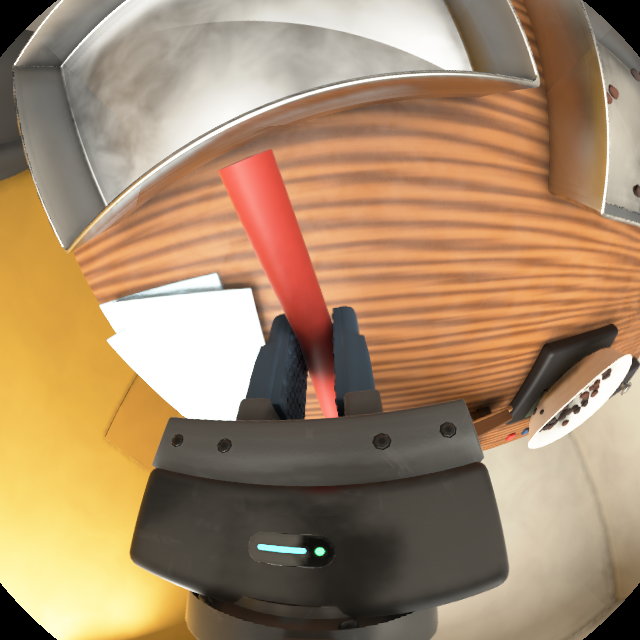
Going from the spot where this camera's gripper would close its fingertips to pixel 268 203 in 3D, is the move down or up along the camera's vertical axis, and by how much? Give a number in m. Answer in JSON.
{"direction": "up", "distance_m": 0.044}

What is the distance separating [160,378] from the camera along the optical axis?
372 mm

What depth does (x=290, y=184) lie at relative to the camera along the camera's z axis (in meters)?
0.209

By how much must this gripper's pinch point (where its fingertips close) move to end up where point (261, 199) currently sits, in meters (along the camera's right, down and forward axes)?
(-0.017, -0.045, -0.065)

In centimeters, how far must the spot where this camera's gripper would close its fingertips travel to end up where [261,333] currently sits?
18.6

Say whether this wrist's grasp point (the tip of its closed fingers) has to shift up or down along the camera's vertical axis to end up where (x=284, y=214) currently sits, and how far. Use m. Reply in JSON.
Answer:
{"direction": "up", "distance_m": 0.042}

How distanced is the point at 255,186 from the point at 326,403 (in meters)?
0.129

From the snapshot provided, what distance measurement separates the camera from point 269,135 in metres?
0.179

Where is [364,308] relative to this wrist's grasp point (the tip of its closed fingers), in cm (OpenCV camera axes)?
(5.4, -2.3, 16.4)

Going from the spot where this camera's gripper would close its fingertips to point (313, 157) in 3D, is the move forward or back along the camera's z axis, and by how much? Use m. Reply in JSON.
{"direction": "forward", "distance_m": 0.062}

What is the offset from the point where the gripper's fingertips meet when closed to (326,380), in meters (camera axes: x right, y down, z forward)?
(0.004, 0.023, 0.000)

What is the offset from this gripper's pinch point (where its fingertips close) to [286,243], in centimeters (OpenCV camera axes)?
(-1.0, -3.4, -5.4)

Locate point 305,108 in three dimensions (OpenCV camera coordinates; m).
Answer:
(-0.010, -0.139, 0.122)

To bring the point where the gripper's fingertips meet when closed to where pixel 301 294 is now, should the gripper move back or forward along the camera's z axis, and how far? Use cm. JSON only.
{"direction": "back", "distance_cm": 4.0}

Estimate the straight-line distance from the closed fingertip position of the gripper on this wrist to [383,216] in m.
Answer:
0.160

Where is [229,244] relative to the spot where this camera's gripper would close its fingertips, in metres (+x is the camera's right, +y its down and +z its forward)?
(-0.096, -0.090, 0.115)

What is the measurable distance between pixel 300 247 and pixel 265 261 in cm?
1.3

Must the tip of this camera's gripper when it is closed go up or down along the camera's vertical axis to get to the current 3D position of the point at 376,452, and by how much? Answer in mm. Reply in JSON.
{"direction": "down", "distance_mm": 23}

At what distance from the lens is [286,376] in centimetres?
9.3
